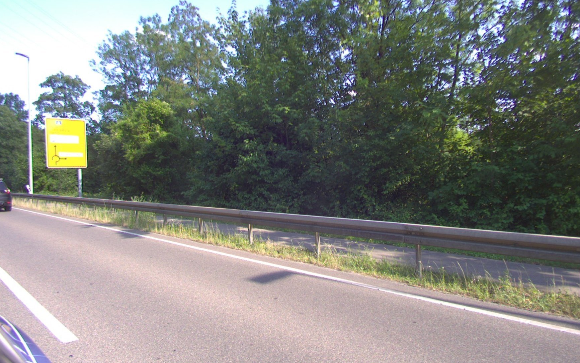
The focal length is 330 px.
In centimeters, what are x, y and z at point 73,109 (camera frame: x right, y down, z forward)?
(-3047, -984, 4611)

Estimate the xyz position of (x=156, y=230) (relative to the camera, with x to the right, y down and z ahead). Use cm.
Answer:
(-410, 145, 1012)

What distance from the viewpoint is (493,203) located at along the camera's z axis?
9374 mm

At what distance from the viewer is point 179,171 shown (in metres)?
19.3

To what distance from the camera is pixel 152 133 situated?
18.3m

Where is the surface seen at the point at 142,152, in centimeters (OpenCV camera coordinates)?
(-766, -147, 1709)

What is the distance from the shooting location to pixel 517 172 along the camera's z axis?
288 inches

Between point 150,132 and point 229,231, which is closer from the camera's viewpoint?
point 229,231

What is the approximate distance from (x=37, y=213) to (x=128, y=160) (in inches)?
201

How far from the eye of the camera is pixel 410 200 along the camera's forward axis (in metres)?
11.7

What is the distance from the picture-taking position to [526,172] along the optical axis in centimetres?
726

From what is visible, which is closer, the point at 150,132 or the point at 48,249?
the point at 48,249

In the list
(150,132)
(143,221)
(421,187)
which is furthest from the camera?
(150,132)

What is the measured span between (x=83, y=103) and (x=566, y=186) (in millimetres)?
51960

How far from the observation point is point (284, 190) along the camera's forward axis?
12308mm

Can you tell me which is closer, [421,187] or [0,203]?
[421,187]

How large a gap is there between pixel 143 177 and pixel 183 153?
99.4 inches

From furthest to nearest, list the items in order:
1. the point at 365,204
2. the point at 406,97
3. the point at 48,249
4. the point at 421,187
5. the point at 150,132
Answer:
1. the point at 150,132
2. the point at 421,187
3. the point at 365,204
4. the point at 406,97
5. the point at 48,249

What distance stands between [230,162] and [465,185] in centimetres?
886

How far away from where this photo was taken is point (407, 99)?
9.39 metres

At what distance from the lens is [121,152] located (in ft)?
66.1

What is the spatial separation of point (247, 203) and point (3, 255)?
7.63 m

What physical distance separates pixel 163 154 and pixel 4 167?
1989 inches
